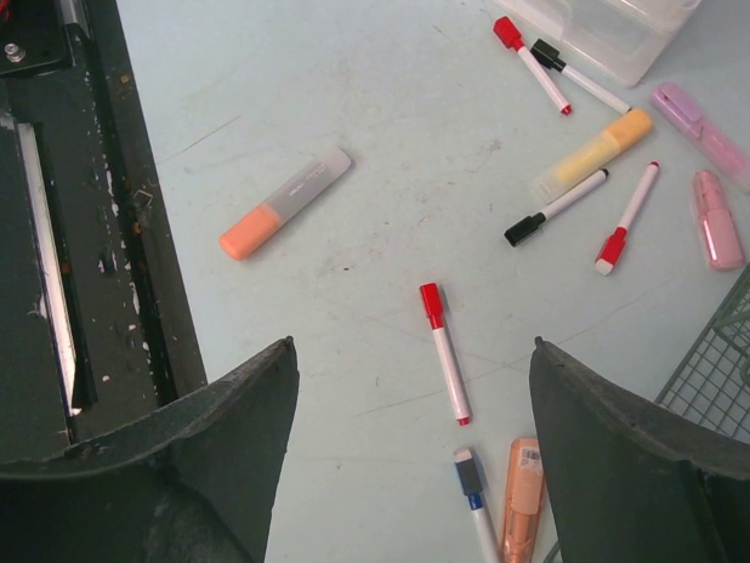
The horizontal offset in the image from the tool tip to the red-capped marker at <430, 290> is 1.1 cm right.
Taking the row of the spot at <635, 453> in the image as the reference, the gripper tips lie above it.
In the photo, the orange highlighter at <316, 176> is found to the left of the gripper.
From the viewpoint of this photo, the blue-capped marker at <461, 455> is 36.1 cm away.
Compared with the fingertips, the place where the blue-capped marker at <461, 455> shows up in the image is lower.
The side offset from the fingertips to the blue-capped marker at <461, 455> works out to 3.2 cm right.
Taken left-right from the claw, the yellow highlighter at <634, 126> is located 18.1 cm right.
